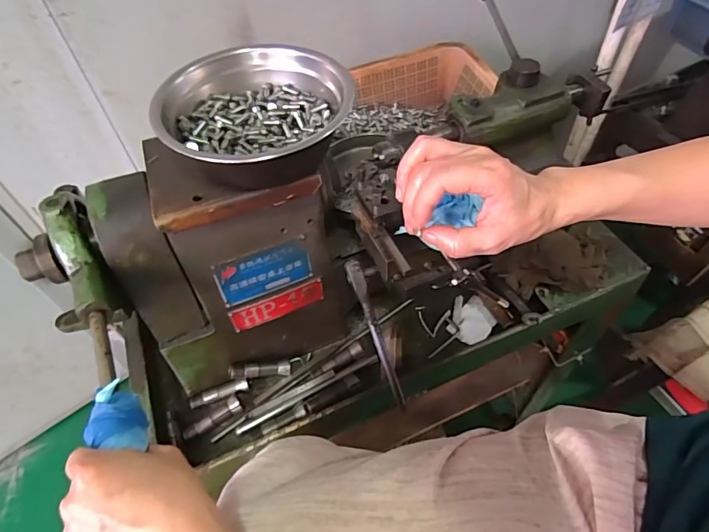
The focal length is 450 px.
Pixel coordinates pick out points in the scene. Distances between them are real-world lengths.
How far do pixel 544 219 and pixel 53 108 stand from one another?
0.77m

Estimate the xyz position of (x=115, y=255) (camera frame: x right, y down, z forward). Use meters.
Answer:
(-0.215, -0.009, 0.406)

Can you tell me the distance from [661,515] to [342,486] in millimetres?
216

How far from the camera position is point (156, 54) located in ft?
2.44

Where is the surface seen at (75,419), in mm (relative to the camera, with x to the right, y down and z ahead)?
(-790, 436, 1281)

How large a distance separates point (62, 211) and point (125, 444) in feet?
0.74

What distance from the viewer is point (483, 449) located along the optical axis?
34.5cm

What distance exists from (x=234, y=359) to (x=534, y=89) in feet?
1.61

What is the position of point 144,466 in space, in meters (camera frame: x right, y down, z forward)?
(-0.132, 0.126, 0.284)

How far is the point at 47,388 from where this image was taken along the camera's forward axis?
1.14 m

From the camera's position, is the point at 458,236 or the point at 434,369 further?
the point at 434,369

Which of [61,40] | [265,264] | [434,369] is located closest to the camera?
[265,264]

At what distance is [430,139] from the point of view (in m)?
0.31

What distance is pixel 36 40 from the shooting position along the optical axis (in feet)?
2.14

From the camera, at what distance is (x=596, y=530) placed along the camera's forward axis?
11.63 inches

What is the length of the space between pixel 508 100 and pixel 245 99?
30.1cm

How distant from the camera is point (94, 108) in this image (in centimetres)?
74.9

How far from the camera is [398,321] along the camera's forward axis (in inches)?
25.17

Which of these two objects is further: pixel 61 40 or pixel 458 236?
pixel 61 40

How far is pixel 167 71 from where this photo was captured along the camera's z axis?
0.77m

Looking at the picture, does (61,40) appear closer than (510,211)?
No

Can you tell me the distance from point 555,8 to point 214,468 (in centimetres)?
119.1

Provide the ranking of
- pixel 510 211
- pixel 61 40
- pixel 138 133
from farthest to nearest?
pixel 138 133
pixel 61 40
pixel 510 211
